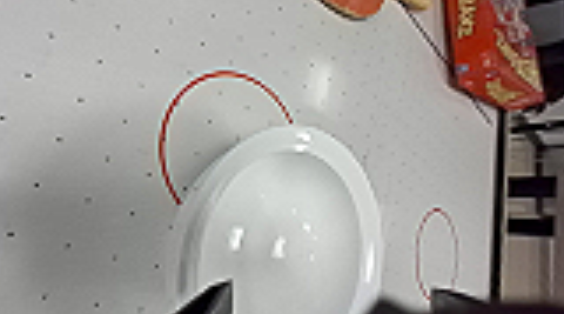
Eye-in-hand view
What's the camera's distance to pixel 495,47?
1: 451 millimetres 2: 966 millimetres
1
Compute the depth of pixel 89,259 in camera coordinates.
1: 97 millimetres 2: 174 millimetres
2
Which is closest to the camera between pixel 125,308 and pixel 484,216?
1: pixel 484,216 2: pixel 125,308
2
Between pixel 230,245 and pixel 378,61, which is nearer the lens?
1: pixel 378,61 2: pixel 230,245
2
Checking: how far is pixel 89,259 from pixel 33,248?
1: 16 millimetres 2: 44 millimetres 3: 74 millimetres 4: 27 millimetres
4
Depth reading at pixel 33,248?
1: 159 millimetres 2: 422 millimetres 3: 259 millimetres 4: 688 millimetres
1
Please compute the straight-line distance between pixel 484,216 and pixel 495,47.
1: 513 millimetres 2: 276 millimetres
2
